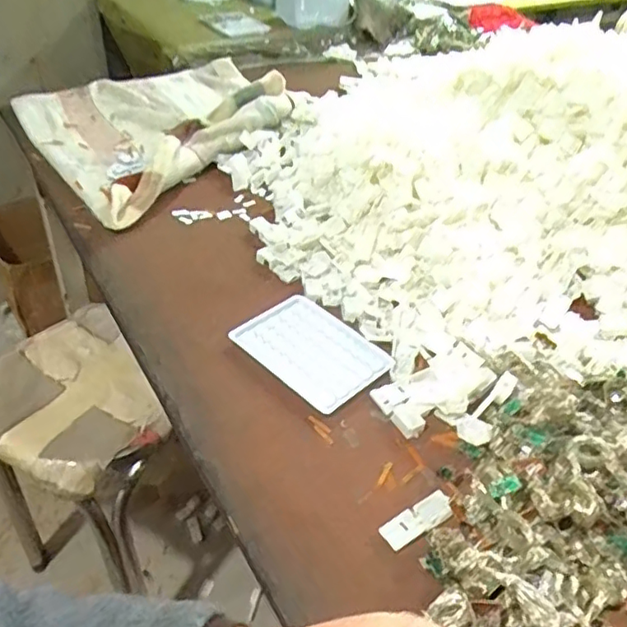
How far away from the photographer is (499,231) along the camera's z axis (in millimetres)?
652

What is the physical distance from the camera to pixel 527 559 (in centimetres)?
37.7

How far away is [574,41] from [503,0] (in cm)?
66.1

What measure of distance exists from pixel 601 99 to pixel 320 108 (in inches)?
15.82

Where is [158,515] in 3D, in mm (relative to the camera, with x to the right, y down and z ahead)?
(-322, 420, 1268)

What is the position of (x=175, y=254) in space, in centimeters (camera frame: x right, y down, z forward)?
(-15.9, -6.8, 70.2)

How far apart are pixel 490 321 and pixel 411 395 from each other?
0.408ft

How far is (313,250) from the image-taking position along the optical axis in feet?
2.220

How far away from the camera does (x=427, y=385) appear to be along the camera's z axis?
1.751 feet

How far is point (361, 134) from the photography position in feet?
2.535

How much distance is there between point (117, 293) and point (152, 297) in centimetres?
3.6

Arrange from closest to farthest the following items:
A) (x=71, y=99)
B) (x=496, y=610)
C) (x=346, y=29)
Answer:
1. (x=496, y=610)
2. (x=71, y=99)
3. (x=346, y=29)

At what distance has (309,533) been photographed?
437 millimetres

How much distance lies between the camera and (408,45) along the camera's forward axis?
127.0 centimetres

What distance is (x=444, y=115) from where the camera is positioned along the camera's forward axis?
785mm

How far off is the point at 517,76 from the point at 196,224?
0.456 meters

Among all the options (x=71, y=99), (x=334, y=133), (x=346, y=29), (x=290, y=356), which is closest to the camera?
(x=290, y=356)

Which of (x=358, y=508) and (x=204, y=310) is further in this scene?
(x=204, y=310)

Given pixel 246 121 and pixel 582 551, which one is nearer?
pixel 582 551

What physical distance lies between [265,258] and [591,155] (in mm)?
405

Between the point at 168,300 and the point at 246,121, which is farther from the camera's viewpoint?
the point at 246,121

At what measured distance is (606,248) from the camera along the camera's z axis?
0.668 metres

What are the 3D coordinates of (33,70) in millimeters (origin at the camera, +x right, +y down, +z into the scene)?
(-677, -588, 1475)
